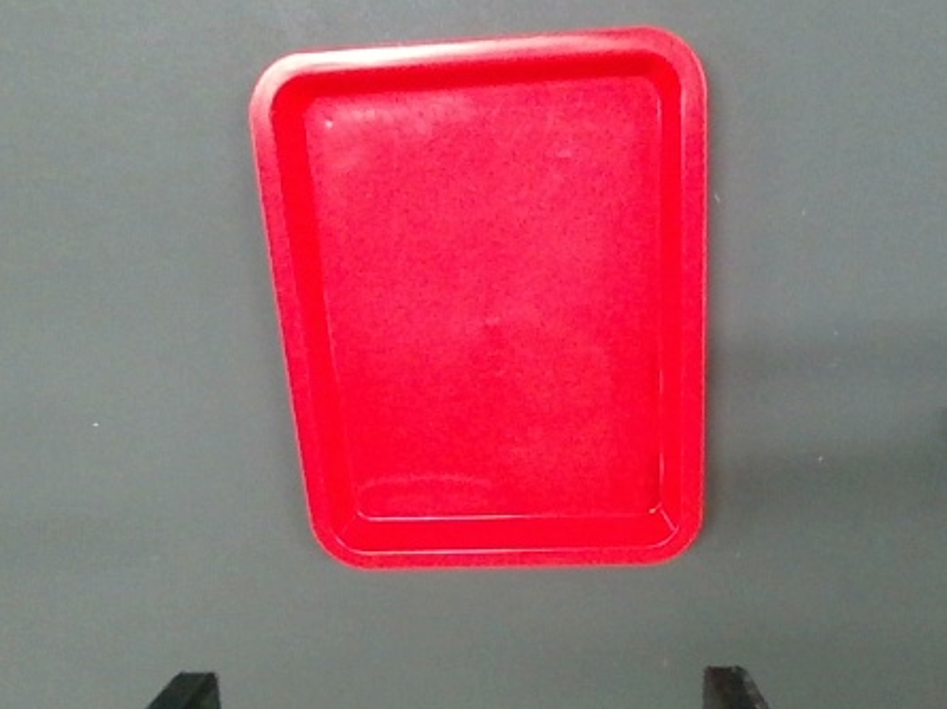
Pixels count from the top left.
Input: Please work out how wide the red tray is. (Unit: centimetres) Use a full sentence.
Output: The true width of the red tray is 26.4 centimetres.
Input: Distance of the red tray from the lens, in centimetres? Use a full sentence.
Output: The range from the camera to the red tray is 51.4 centimetres.
